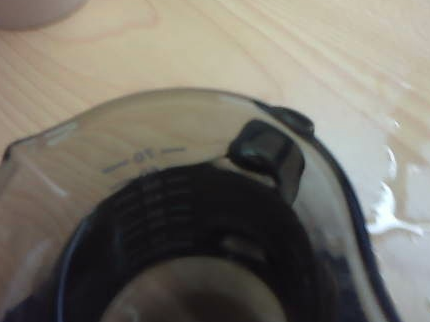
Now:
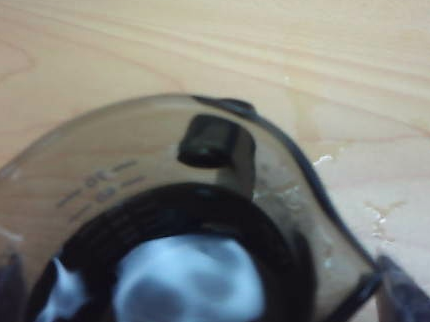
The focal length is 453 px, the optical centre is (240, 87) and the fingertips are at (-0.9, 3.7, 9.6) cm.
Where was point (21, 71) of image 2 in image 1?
[143, 26]
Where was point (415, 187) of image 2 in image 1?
out of view
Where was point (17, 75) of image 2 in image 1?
[139, 29]
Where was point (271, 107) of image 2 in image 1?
[364, 150]
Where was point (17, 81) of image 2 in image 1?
[137, 35]
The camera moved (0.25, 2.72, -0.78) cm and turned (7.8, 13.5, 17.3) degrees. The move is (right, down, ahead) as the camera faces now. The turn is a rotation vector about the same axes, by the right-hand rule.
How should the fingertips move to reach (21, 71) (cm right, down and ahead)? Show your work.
Match in image 1: (143, 26)
Lens distortion: small
With the camera's turn undone = (143, 26) rotated by (-7.8, -13.5, -17.3) degrees = (20, 136)
Shift in y = 136 − 71 = 65 px
Pixels from centre = 136 − 87 = 49 px
Depth = (focal length × move down − pixels from centre × move ahead) ÷ shift = (453 × 2.72 − 49 × (-0.78)) ÷ 65 = (1232.16 − (-38.22)) ÷ 65 = 1270.38 ÷ 65 = 19.5 cm
Right of the camera = (x − centre x) × depth ÷ focal length = (21 − 240) × 19.5 ÷ 453 = -9.4 cm
Down from the camera = (y − centre y) × depth ÷ focal length = (71 − 87) × 19.5 ÷ 453 = -0.7 cm
From the fingertips = (right, down, depth) − fingertips = (-9.4, -0.7, 19.5) − (-0.9, 3.7, 9.6) = (-8.5, -4.4, 9.9) cm
Would the fingertips close on that exact spot? no
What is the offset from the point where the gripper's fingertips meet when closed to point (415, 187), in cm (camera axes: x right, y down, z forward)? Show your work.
Match in image 1: out of view, so can't triangulate
Depth by eye ≈ 13.4 cm
Right of the camera = (x − centre x) × depth ÷ focal length = (415 − 240) × 13.4 ÷ 453 = 5.2 cm
Down from the camera = (y − centre y) × depth ÷ focal length = (187 − 87) × 13.4 ÷ 453 = 3.0 cm
From the fingertips = (right, down, depth) − fingertips = (5.2, 3.0, 13.4) − (-0.9, 3.7, 9.6) = (6.1, -0.7, 3.8) cm
Would the fingertips close on that exact spot? no
